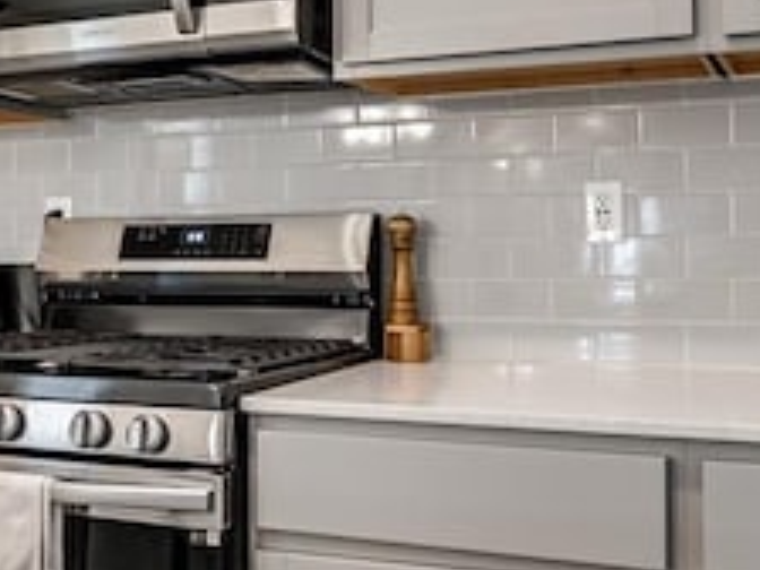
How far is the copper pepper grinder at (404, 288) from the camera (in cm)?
215.2
